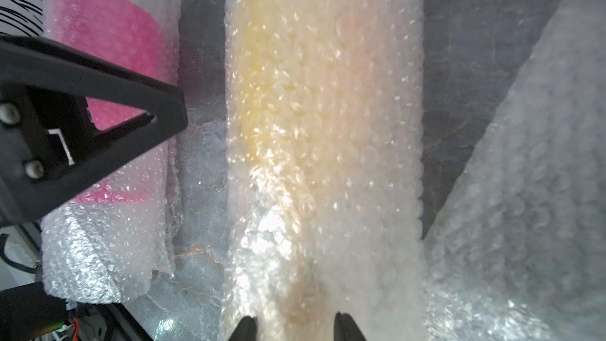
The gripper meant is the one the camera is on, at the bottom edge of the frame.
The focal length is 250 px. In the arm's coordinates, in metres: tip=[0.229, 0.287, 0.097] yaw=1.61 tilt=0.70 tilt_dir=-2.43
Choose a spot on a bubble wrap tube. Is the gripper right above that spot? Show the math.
Bubble wrap tube: pixel (113, 10)
Going straight down, the gripper lands at: (354, 273)
Offset right in the picture: about -0.186 m
Offset up in the picture: about 0.194 m
Picture right, in the arm's axes = (cos(yaw), sin(yaw)) = (cos(1.61), sin(1.61)) = (-0.039, 0.999)
Picture up, in the arm's axes = (-sin(yaw), cos(yaw)) = (-0.999, -0.039)
Move = offset right * picture right + offset up * picture up = -0.186 * (-0.039, 0.999) + 0.194 * (-0.999, -0.039) = (-0.187, -0.193) m
Target = tip + move = (0.229, 0.287) + (-0.187, -0.193) = (0.042, 0.094) m
Length of the move = sqrt((-0.187)^2 + (-0.193)^2) = 0.269 m
Lined up (within 0.02 m)? 0.269 >= 0.02, so no
